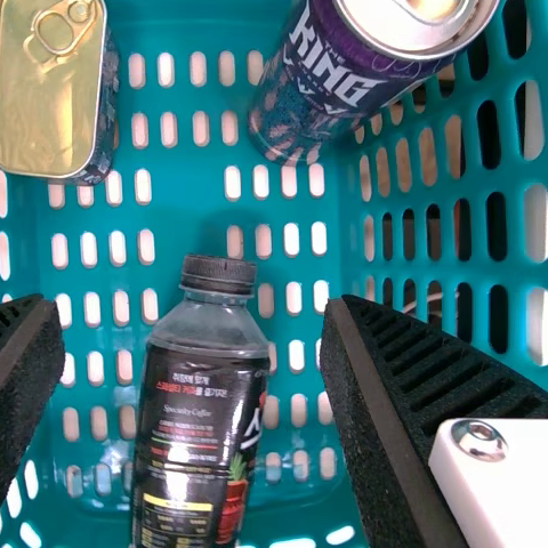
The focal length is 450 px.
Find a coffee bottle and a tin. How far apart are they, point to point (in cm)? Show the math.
Coffee bottle: at (195, 429), depth ≈ 21.3 cm
Tin: at (46, 109), depth ≈ 22.3 cm
Gap across the image ≈ 17.5 cm
Depth gap = 22.3 − 21.3 = 1.0 cm
Distance = √(gap across the image² + depth gap²) = √(17.5² + 1.0²) = 17.5 cm
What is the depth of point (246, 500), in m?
0.228
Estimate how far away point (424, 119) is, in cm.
19.5
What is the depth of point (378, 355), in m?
0.095
